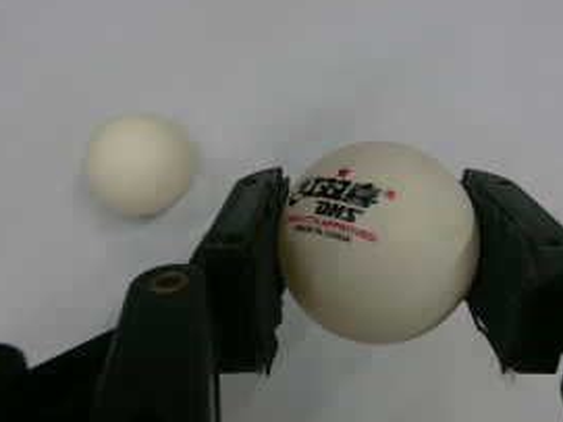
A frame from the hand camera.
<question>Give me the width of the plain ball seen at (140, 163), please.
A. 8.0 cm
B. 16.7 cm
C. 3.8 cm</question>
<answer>C.</answer>
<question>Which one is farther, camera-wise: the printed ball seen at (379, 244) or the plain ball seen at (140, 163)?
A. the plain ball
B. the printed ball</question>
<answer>A.</answer>
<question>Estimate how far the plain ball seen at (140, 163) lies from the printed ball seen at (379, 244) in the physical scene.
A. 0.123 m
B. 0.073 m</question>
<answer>A.</answer>
